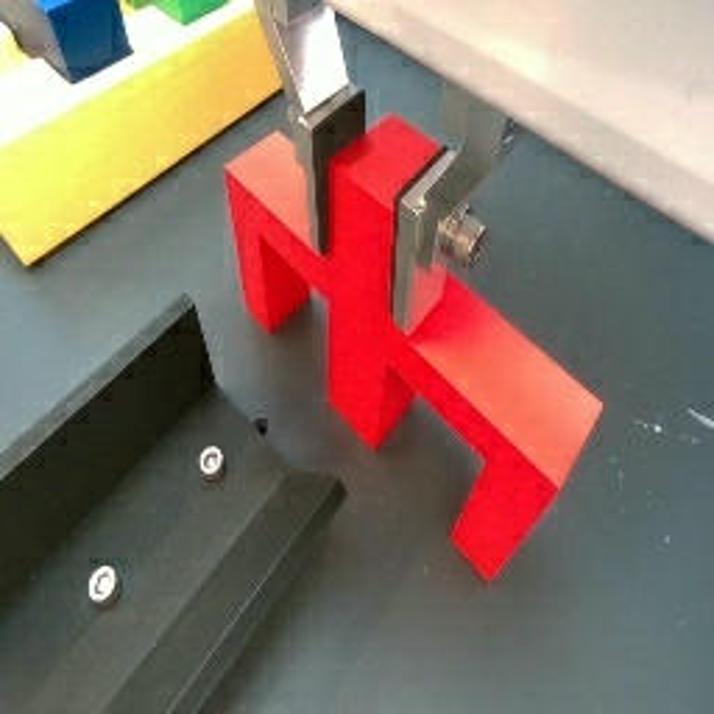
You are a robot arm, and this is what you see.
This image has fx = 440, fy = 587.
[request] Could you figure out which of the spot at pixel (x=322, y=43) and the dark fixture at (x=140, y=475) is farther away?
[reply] the dark fixture at (x=140, y=475)
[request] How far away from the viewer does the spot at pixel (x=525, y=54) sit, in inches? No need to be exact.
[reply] 3 inches
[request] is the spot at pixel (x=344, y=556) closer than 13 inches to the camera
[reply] yes
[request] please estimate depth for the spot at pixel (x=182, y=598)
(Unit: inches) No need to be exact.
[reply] 6 inches
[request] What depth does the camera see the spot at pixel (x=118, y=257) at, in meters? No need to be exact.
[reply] 0.25 meters
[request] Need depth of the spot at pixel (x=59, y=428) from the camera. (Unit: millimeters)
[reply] 144 millimeters
